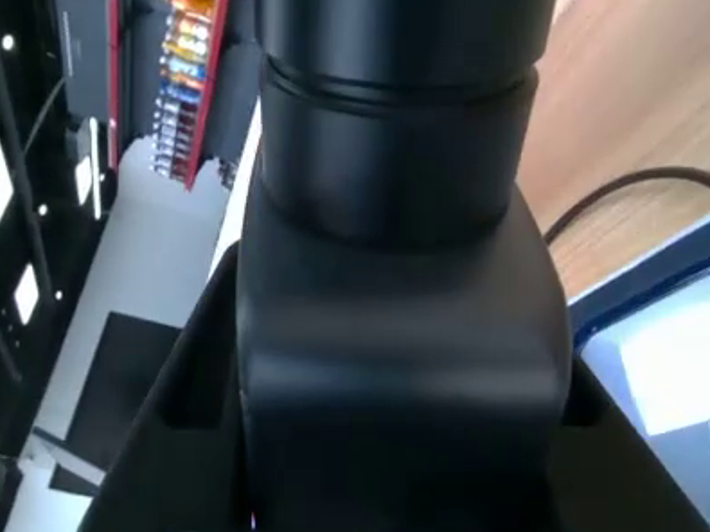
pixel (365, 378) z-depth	6.4 centimeters
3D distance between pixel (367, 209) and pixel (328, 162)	0.7 centimeters
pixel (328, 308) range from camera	6.4 centimeters
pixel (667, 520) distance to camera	7.2 centimeters
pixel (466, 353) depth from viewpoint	6.5 centimeters
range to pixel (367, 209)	6.8 centimeters
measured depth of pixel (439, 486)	7.2 centimeters
